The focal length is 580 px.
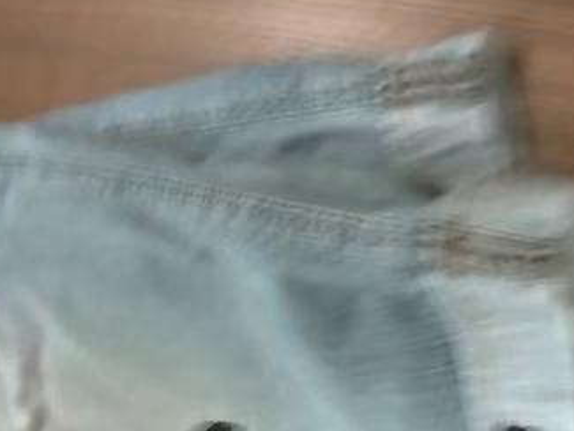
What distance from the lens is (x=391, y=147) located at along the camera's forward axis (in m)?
0.196

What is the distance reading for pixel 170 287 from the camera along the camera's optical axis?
26.9cm

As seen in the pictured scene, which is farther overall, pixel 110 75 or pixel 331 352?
pixel 110 75

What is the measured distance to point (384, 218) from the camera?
0.193 meters

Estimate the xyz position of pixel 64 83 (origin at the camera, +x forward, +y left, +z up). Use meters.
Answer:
(0.311, 0.110, 0.066)

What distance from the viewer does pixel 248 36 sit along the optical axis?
235 mm

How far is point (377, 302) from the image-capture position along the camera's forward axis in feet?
0.653

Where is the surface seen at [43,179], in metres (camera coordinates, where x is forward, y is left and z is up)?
(0.324, 0.127, 0.019)

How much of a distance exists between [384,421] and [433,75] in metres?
0.122

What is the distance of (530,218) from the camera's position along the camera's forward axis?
0.527 ft

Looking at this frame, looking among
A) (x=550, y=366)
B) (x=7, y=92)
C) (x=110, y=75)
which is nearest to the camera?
(x=550, y=366)

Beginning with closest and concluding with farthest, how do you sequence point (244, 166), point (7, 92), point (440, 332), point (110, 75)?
1. point (440, 332)
2. point (244, 166)
3. point (110, 75)
4. point (7, 92)

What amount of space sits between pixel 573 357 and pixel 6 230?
31.2 centimetres

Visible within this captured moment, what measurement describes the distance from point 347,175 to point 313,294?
1.81 inches

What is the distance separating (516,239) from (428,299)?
38mm

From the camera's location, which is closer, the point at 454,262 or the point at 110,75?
the point at 454,262

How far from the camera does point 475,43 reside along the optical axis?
17.7cm

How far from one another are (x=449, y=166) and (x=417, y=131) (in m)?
0.016

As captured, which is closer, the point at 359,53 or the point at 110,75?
the point at 359,53

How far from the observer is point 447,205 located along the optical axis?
17.8 cm

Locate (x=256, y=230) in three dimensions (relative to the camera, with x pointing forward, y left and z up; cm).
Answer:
(22.8, 1.1, -0.6)

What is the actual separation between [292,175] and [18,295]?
0.209 metres

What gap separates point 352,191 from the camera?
8.05 inches
